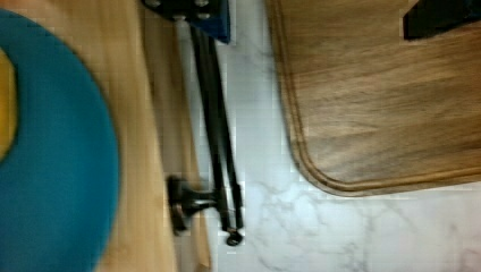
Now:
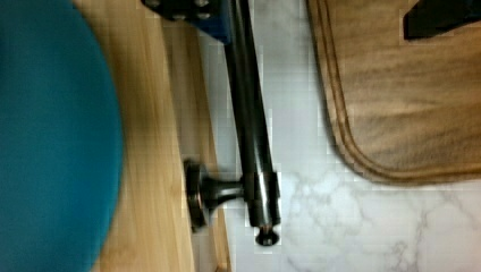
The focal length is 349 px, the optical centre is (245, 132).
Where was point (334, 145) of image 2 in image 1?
[294, 162]
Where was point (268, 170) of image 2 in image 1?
[234, 184]
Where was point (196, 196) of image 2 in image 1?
[177, 205]
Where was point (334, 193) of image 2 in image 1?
[295, 201]
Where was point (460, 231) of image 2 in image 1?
[400, 232]
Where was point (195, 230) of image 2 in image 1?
[177, 234]
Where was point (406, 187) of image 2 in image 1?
[353, 196]
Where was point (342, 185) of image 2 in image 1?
[302, 194]
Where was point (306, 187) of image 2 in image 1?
[273, 196]
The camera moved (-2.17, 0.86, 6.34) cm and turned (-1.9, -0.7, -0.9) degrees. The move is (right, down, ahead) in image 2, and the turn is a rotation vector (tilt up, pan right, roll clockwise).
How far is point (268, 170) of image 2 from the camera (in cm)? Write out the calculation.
In image 1: (234, 184)
Lens distortion: small
Corrected for the turn = (234, 184) rotated by (1.9, 0.7, 0.9) degrees = (238, 172)
Parallax in x = 238 - 268 = -30 px
Pixels from centre = 238 - 245 = -7 px
Depth = (focal length * move right - pixels from centre * move ahead) / parallax = (349 * (-2.17) - (-7) * 6.34) / (-30) = (-757.33 - (-44.38)) / (-30) = -712.95 / (-30) = 23.8 cm
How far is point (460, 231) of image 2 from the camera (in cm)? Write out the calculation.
In image 1: (400, 232)
Lens distortion: small
Corrected for the turn = (400, 232) rotated by (1.9, 0.7, 0.9) degrees = (402, 223)
Parallax in x = 402 - 460 = -58 px
Pixels from centre = 402 - 245 = 157 px
Depth = (focal length * move right - pixels from centre * move ahead) / parallax = (349 * (-2.17) - 157 * 6.34) / (-58) = (-757.33 - 995.38) / (-58) = -1752.71 / (-58) = 30.2 cm
